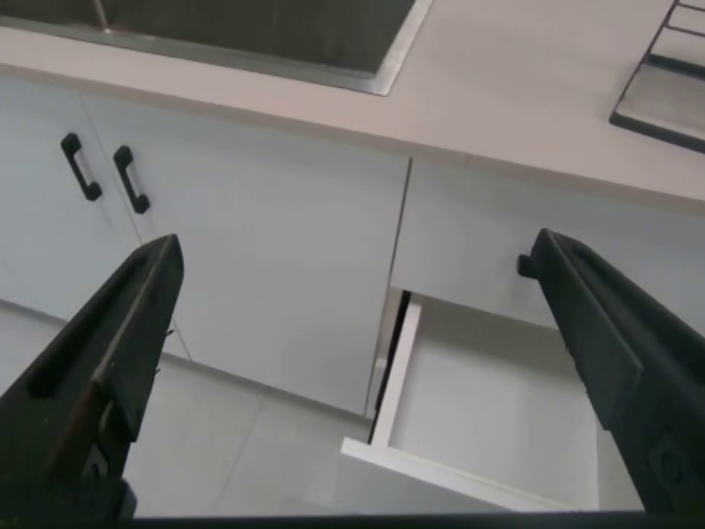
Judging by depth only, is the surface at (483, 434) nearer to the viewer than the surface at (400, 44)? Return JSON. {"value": false}
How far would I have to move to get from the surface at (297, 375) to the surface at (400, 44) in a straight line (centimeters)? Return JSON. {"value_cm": 62.3}
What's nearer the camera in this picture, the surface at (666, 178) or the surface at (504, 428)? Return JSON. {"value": "surface at (666, 178)"}
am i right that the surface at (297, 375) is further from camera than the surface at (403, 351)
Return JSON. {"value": true}
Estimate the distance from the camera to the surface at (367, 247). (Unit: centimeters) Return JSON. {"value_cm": 60.7}
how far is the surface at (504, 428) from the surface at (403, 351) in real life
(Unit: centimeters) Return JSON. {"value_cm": 22.0}
